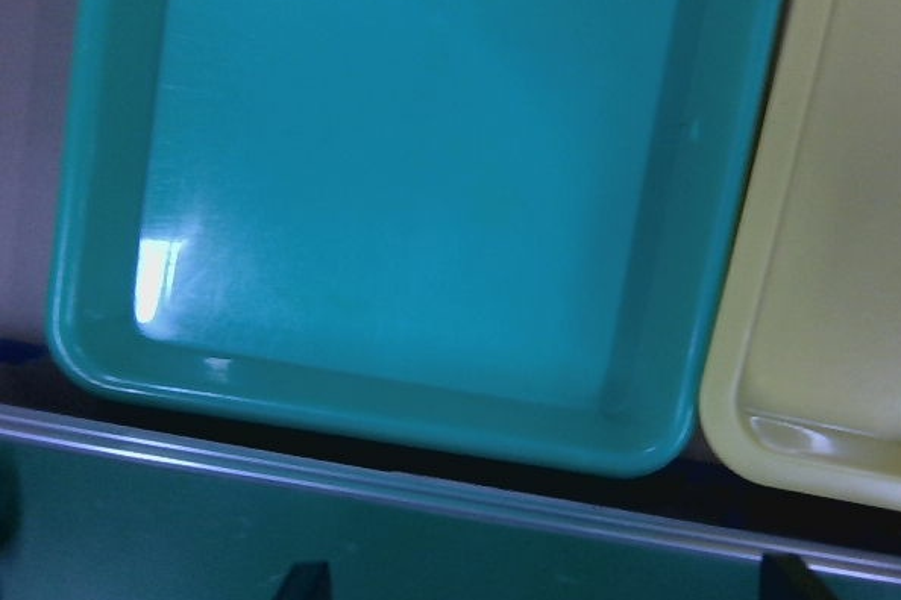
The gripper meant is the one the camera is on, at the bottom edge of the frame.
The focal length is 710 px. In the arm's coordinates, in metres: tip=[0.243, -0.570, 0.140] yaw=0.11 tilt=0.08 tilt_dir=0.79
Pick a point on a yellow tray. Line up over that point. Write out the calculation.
Yellow tray: at (838, 384)
Going straight down, the gripper lands at: (500, 449)
Offset right in the image ≈ 0.150 m
Offset up in the image ≈ 0.018 m
Image right, in the arm's axes = (cos(yaw), sin(yaw)) = (cos(0.11), sin(0.11)) = (0.994, 0.110)
Image up, in the arm's axes = (-sin(yaw), cos(yaw)) = (-0.110, 0.994)
Move = offset right × image right + offset up × image up = 0.150 × (0.994, 0.110) + 0.018 × (-0.110, 0.994) = (0.147, 0.034) m
Target = tip + move = (0.243, -0.570) + (0.147, 0.034) = (0.390, -0.536) m
Distance to move = √(0.147² + 0.034²) = 0.151 m
Lined up before moving (within 0.02 m)? 0.151 ≥ 0.02, so no
